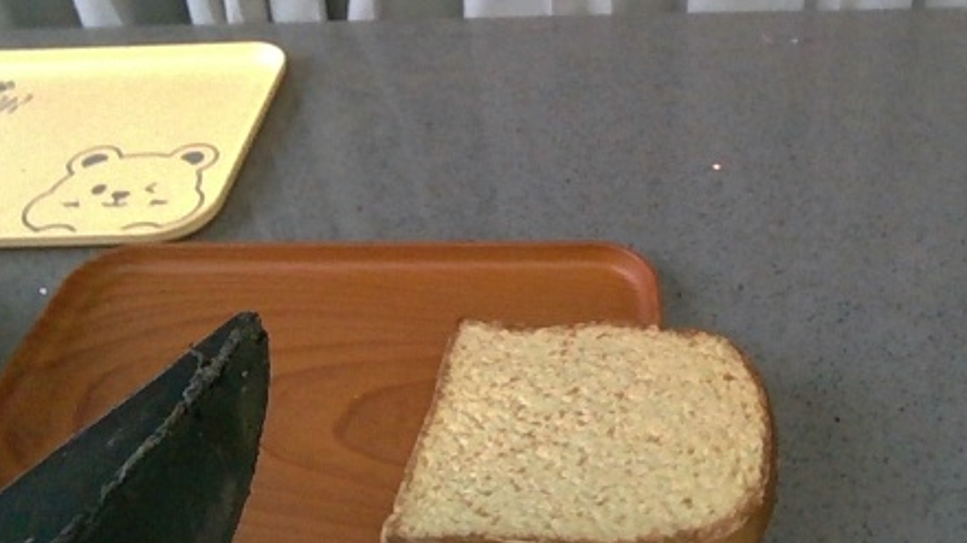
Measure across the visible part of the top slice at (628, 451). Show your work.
Physical size ≈ 14.1 cm
Edge pixels: (413, 448), (771, 454)
Size in pixels = √((771 − 413)² + (454 − 448)²) = 358 px
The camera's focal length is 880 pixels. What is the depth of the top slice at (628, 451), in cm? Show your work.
Depth = focal length × physical size ÷ size in pixels = 880 × 14.1 ÷ 358 = 34.7 cm
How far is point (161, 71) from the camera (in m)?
0.650
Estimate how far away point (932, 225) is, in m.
0.492
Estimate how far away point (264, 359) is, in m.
0.099
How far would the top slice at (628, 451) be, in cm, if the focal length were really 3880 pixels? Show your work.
Depth = focal length × physical size ÷ size in pixels = 3880 × 14.1 ÷ 358 = 152.8 cm
